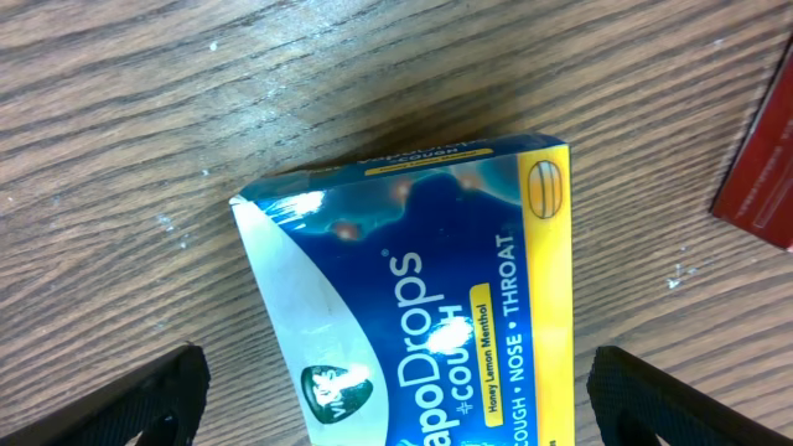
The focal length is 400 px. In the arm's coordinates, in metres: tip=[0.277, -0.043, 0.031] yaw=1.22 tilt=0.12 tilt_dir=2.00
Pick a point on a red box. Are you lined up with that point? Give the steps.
Red box: pixel (752, 205)
Spot straight below the gripper: (389, 342)
Error right in the picture ~ 0.108 m
Error up in the picture ~ 0.030 m
Picture right, in the arm's axes = (cos(yaw), sin(yaw)) = (cos(1.22), sin(1.22)) = (0.344, 0.939)
Picture up, in the arm's axes = (-sin(yaw), cos(yaw)) = (-0.939, 0.344)
Move = error right * picture right + error up * picture up = 0.108 * (0.344, 0.939) + 0.030 * (-0.939, 0.344) = (0.009, 0.112) m
Goal = tip + move = (0.277, -0.043) + (0.009, 0.112) = (0.286, 0.069) m
Length of the move = sqrt(0.009**2 + 0.112**2) = 0.112 m
Lined up (within 0.02 m)? 0.112 >= 0.02, so no
